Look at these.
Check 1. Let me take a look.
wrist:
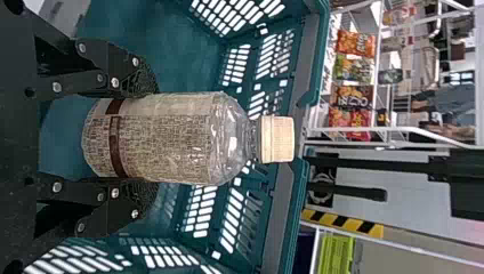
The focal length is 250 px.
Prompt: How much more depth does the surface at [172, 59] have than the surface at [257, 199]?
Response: ~3.7 inches.

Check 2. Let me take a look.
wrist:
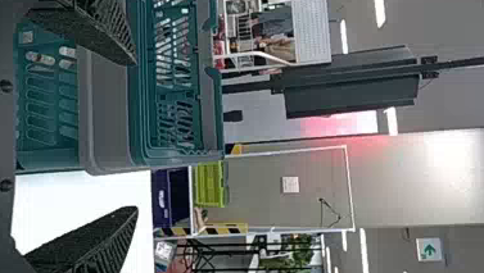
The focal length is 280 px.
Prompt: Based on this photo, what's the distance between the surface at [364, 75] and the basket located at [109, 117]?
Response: ~56.5 inches.

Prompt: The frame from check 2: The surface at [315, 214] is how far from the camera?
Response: ~85.0 inches.

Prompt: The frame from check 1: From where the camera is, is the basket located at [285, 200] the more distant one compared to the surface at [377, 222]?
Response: Nope.

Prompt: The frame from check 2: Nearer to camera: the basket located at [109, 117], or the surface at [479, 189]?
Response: The basket located at [109, 117].

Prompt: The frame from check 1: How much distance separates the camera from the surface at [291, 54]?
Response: ~16.2 inches.

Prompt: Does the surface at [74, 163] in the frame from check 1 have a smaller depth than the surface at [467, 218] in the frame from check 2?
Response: Yep.

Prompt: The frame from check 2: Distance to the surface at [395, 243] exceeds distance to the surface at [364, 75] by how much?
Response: ~75.6 inches.

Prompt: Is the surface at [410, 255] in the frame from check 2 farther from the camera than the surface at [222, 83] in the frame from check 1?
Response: Yep.

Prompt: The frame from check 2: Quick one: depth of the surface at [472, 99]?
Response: ~89.8 inches.

